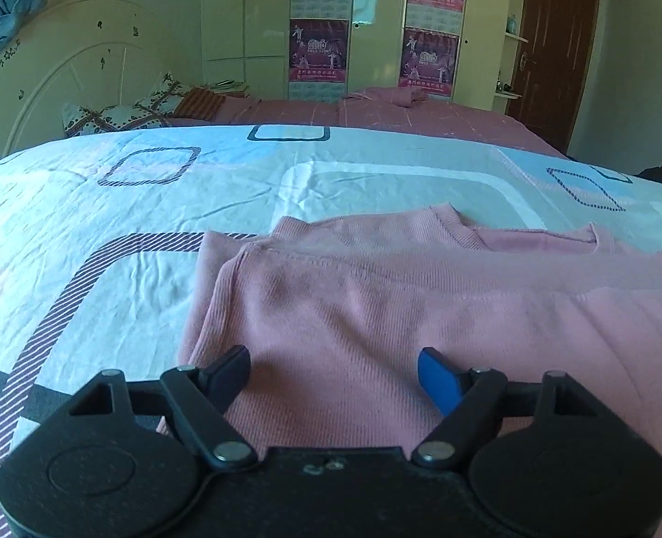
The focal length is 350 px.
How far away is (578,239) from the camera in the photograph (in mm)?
258

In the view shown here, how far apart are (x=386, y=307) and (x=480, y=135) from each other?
1.346 meters

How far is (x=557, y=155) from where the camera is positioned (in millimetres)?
1140

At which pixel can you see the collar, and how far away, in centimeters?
(455, 223), 25.6 centimeters

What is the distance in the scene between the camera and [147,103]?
49.00 inches

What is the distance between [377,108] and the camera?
141.1cm

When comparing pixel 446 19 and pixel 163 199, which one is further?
pixel 446 19

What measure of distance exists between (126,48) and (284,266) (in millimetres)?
1503

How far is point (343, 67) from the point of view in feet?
6.626

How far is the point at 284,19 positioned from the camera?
180.2cm

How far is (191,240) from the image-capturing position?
243 millimetres

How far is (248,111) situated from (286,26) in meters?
0.872

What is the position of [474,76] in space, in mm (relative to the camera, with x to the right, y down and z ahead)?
(1009, -1362, 2020)

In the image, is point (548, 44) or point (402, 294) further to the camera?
point (548, 44)

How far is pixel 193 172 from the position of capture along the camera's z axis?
1.083 feet

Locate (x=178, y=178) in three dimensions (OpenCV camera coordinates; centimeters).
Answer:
(-15.6, -9.3, 32.0)

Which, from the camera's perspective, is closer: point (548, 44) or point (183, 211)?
point (183, 211)

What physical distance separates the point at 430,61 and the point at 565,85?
159.4 cm
